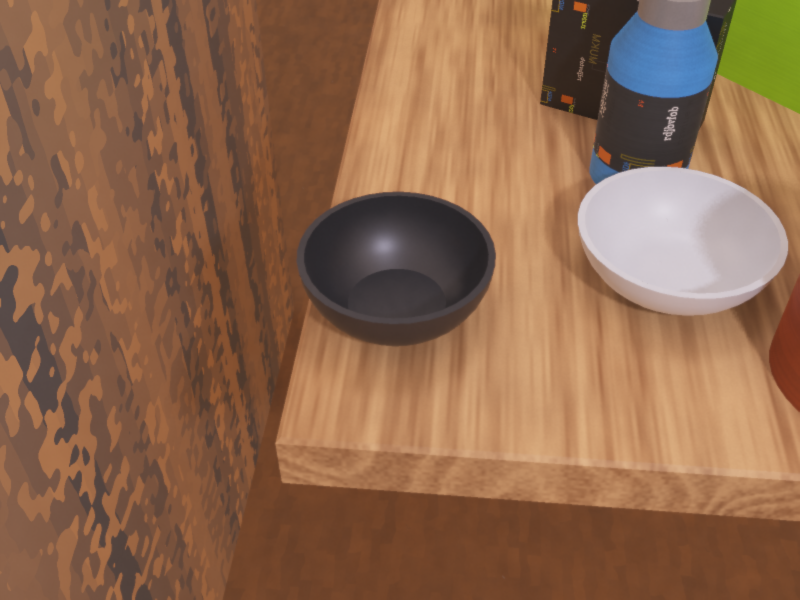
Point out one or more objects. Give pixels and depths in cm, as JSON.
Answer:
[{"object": "bowl", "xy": [680, 239], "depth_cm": 42.0}]

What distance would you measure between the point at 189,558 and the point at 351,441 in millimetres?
582

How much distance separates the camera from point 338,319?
35.2cm

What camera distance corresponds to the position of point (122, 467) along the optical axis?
26.50 inches

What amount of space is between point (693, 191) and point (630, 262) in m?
0.047

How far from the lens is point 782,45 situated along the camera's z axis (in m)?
0.493

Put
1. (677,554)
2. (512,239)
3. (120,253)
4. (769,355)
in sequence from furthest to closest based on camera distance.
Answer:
(677,554) > (120,253) > (512,239) > (769,355)

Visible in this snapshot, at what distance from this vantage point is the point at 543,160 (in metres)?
0.473

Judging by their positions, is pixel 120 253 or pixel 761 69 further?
pixel 120 253

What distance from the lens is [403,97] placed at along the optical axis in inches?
20.38

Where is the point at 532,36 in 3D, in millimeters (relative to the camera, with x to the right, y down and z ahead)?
(83, -166, 568)

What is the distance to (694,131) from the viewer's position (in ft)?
1.401

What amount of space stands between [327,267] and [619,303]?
0.423ft

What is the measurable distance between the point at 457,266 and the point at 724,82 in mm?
238

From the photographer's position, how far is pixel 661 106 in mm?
409

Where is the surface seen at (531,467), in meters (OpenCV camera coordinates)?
(0.050, 0.063, 0.342)

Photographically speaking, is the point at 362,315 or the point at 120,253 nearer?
the point at 362,315

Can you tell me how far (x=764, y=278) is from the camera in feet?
1.197
